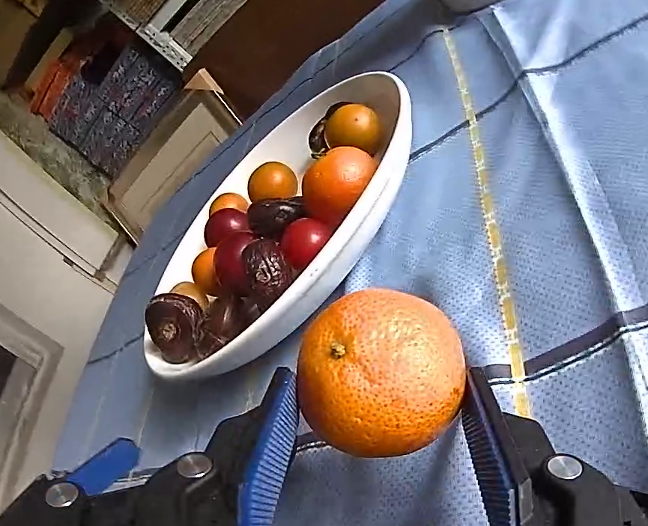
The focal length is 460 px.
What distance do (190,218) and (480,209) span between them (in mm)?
479

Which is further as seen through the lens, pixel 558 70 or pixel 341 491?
pixel 558 70

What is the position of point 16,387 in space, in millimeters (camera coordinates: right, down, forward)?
(-1005, 391, 1210)

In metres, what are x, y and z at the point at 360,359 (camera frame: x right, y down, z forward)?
(0.008, 0.023, 0.107)

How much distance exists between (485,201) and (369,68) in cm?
29.7

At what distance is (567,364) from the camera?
0.129 meters

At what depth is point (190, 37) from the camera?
122.3cm

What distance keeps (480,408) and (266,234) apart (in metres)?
0.199

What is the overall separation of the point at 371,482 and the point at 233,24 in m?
1.272

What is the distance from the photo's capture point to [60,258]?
141.3cm

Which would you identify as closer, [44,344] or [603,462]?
[603,462]

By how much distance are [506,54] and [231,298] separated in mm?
229

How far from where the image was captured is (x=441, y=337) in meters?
0.111

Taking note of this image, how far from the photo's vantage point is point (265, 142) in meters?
0.415

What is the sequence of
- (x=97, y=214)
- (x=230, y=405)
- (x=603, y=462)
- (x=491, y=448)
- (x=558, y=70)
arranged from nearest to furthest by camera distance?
(x=491, y=448), (x=603, y=462), (x=558, y=70), (x=230, y=405), (x=97, y=214)

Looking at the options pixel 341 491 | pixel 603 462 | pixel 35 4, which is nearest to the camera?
pixel 603 462

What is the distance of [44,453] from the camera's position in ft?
3.582

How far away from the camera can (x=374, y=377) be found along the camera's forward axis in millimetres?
104

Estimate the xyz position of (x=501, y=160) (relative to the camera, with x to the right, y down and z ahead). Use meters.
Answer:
(0.086, -0.051, 0.209)

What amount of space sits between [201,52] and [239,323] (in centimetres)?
119.5

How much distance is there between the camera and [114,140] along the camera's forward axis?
1.529m

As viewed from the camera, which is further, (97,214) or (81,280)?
(97,214)

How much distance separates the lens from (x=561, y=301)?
0.144m
